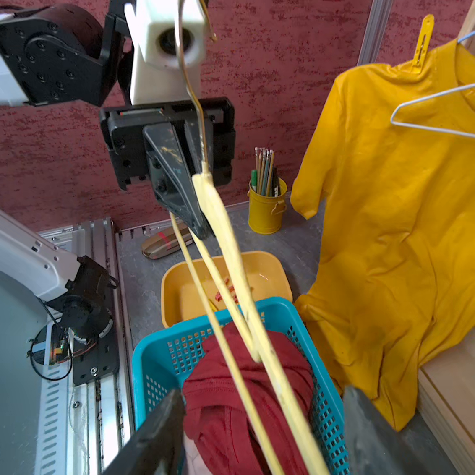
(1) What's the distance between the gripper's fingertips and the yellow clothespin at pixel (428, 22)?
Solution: I'd put it at 43.8 centimeters.
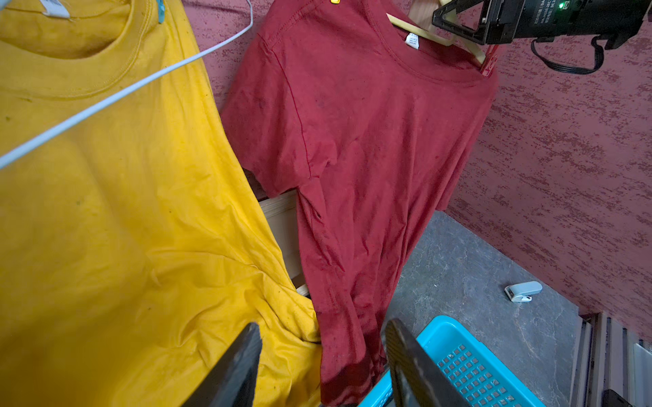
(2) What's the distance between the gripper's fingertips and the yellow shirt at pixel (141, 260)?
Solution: I'd put it at 22.9 centimeters.
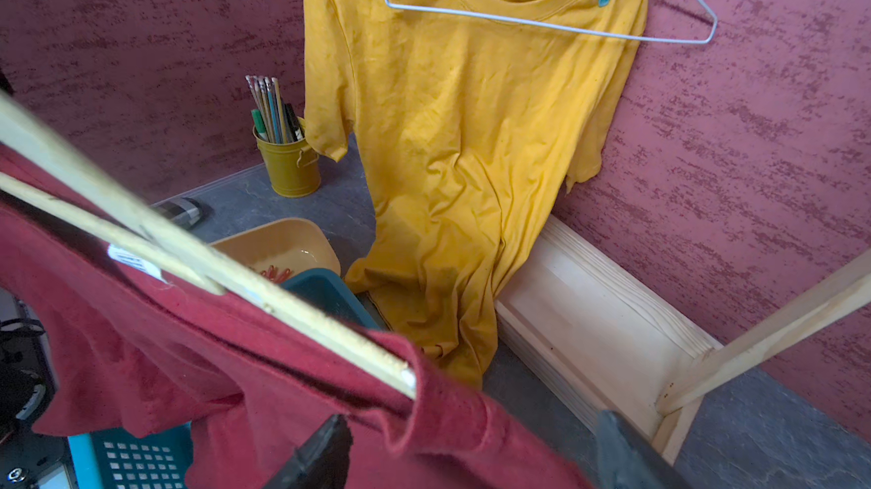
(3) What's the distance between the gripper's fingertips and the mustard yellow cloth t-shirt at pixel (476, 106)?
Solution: I'd put it at 45.0 centimeters.
